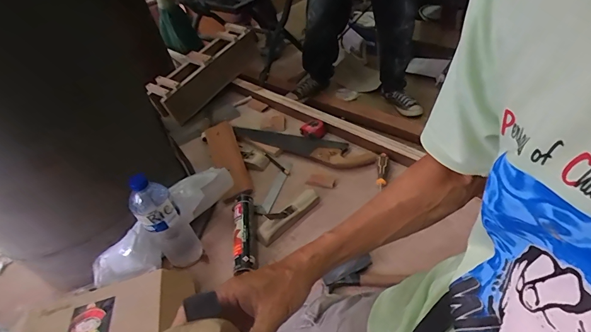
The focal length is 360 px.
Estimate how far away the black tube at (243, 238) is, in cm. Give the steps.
Opposite edges: (244, 192), (246, 272)
Physical size ≈ 19.1 cm
Size in the image = √((246 - 244)² + (272 - 192)²) = 80 px
Depth = focal length · physical size / size in the image = 360 · 19.1 / 80 = 86.0 cm
